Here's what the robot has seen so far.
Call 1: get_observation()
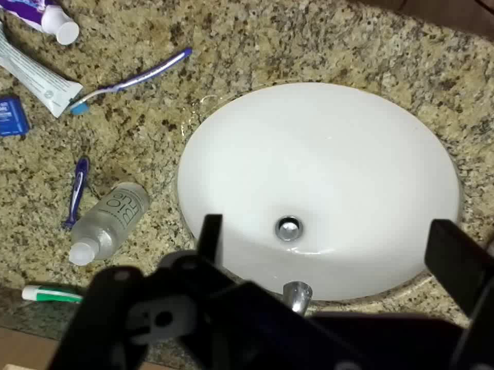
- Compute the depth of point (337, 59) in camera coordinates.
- I'd estimate 464 millimeters.
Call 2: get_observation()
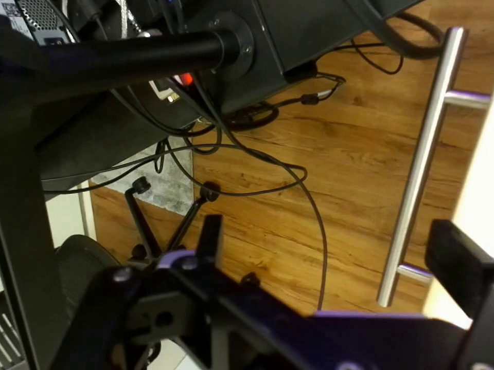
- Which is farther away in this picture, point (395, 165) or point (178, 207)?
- The farther one is point (178, 207).
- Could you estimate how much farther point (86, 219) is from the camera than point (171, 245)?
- About 442 millimeters further away.
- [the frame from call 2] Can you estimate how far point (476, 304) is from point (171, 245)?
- Somewhere around 1330 millimeters.
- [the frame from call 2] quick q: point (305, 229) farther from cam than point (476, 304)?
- Yes
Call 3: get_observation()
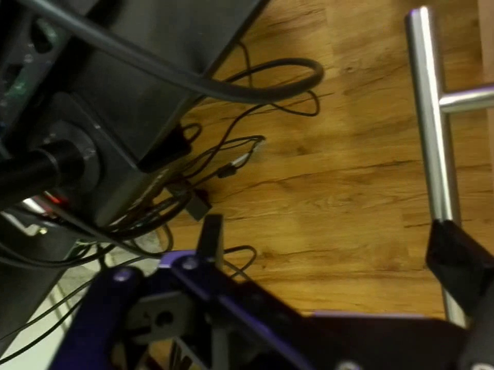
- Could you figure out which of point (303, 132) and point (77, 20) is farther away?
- I think point (303, 132).
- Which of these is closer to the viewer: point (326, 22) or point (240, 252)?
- Going with point (326, 22).
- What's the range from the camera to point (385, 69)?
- Looks like 905 millimeters.
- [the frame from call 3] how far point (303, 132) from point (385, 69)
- Straight line: 263 millimeters.
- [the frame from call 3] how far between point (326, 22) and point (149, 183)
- Just about 806 millimeters.
